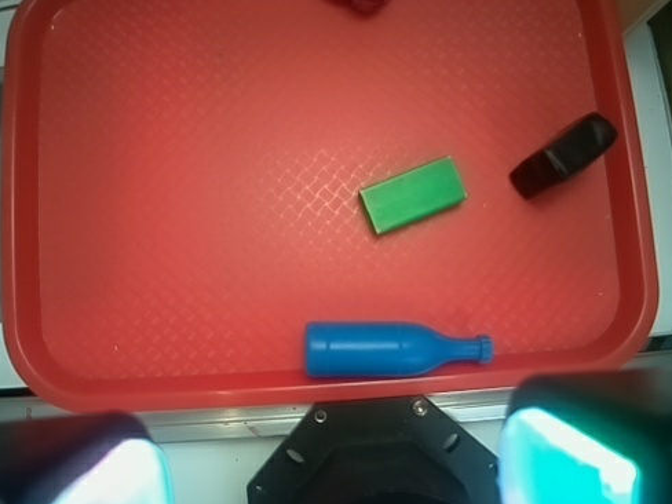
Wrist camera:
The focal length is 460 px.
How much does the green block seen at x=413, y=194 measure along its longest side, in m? 0.064 m.
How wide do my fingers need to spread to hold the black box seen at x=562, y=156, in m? 0.024 m.
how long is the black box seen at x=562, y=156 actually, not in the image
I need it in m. 0.064 m.
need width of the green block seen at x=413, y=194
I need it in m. 0.032 m.
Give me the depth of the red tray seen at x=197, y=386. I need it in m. 0.269 m.
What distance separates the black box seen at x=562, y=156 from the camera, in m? 0.253 m.
